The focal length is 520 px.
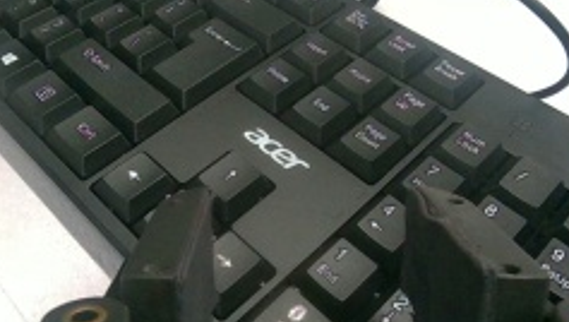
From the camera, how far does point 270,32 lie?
7.26 inches

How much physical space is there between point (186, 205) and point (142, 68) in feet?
0.319

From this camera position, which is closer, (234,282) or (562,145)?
(234,282)

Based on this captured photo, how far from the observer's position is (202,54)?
0.178 meters

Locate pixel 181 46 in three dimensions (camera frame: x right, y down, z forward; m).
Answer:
(-0.036, -0.040, 0.185)

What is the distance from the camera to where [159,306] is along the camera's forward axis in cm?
7.0

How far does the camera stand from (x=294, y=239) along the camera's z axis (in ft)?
0.450

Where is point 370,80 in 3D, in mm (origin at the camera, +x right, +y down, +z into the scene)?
(27, -25, 170)

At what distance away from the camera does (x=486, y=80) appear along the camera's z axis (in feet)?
0.579

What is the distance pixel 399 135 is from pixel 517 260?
8.6 centimetres

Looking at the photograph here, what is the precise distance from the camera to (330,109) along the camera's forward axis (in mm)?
162

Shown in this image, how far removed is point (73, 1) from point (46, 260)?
101 mm

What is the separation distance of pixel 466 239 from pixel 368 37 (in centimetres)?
12.0

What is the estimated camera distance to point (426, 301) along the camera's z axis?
0.088 meters

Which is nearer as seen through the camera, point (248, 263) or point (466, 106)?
point (248, 263)

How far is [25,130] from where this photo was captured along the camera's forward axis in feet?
0.529

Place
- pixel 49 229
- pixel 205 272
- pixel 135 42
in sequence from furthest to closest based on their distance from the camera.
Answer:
pixel 135 42
pixel 49 229
pixel 205 272

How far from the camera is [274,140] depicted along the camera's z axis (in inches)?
6.26

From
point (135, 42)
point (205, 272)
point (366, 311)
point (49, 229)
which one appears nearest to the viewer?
point (205, 272)

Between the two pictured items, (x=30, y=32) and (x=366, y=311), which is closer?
(x=366, y=311)

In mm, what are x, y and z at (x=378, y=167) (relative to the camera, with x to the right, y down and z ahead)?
(26, 2, 150)

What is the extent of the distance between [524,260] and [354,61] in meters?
0.118
